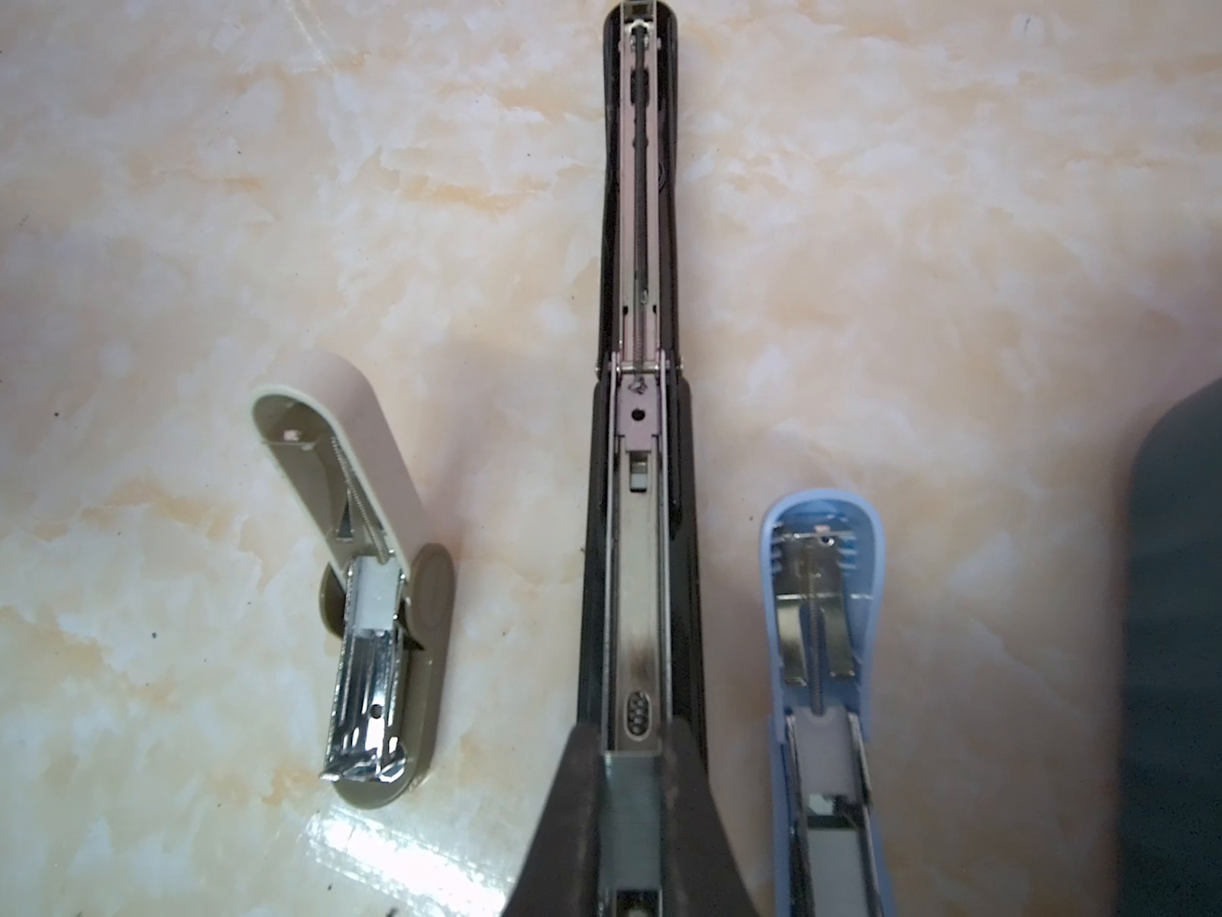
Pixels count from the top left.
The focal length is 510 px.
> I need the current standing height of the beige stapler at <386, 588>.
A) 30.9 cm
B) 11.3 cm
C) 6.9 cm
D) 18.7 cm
C) 6.9 cm
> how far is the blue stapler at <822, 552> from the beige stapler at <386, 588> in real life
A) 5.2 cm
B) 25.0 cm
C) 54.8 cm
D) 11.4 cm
D) 11.4 cm
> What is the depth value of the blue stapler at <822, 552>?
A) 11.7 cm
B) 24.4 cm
A) 11.7 cm
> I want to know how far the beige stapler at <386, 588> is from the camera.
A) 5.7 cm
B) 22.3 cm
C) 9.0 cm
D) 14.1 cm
D) 14.1 cm
